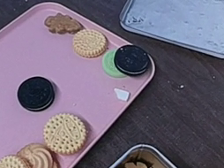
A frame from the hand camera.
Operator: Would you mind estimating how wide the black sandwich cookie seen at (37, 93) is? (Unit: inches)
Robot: 1.9 in.
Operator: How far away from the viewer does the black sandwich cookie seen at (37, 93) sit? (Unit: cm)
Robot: 36.4 cm.
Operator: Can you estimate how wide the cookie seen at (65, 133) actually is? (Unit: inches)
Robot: 1.9 in.
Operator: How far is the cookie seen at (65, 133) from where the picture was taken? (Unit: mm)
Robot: 324 mm.
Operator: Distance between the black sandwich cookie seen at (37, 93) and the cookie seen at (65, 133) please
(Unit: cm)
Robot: 6.9 cm.
